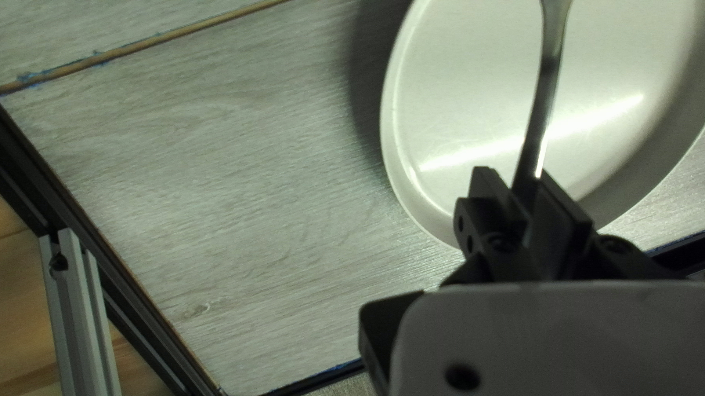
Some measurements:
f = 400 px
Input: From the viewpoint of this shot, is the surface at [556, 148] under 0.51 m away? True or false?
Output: true
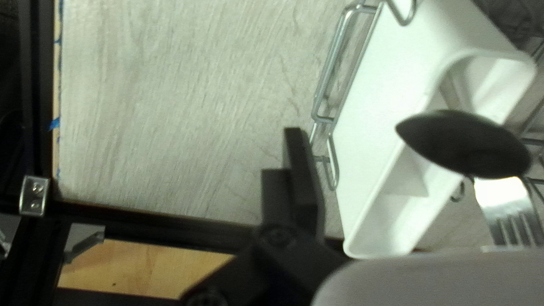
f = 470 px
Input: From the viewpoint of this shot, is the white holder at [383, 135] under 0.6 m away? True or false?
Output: true
